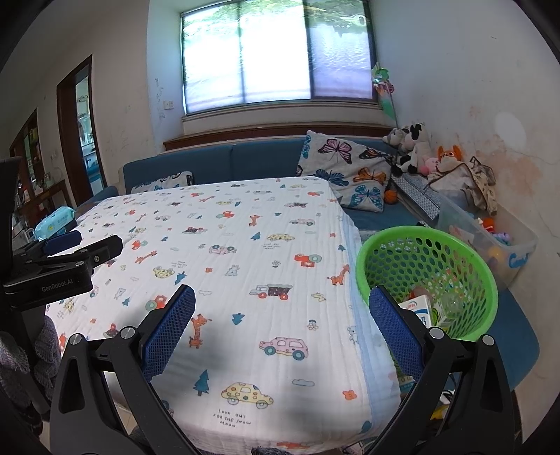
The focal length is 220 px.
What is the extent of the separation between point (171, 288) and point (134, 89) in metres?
1.937

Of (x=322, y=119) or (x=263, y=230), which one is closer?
(x=263, y=230)

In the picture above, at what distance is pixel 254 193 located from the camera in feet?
2.022

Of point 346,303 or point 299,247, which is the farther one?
point 299,247

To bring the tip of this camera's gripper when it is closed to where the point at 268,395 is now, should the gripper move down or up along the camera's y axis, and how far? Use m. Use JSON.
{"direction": "down", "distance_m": 0.127}

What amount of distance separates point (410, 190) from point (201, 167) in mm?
1382

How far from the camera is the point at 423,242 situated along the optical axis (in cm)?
37.6

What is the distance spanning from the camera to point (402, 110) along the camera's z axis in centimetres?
132.9

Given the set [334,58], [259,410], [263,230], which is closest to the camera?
[259,410]

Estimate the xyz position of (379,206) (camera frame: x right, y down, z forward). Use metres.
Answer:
(0.543, -0.108, 1.113)

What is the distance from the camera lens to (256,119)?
1.908 m

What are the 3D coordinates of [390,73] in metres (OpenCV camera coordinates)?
(0.955, -1.348, 1.371)

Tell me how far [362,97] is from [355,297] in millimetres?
2202

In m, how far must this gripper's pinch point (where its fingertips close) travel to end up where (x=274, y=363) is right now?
0.126

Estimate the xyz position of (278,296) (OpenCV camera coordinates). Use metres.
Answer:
(-0.004, 0.095, 0.278)

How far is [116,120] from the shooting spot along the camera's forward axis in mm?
1374

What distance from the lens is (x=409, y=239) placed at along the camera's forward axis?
382 millimetres

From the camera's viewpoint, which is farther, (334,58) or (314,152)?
(334,58)

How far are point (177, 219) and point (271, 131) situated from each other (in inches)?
51.88

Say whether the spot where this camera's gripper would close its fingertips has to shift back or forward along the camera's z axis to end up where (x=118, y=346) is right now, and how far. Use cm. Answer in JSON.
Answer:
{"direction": "back", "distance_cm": 7.8}

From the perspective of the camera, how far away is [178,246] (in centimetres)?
39.8

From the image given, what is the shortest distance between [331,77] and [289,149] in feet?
3.749

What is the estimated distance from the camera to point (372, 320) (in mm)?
228

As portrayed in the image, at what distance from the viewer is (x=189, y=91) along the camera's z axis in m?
1.853

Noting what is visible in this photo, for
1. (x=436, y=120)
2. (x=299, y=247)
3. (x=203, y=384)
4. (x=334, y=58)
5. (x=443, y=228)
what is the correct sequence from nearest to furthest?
(x=203, y=384) < (x=299, y=247) < (x=443, y=228) < (x=436, y=120) < (x=334, y=58)

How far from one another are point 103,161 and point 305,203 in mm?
2232

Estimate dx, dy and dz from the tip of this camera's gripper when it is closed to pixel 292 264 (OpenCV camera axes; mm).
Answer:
(15, 24, 206)
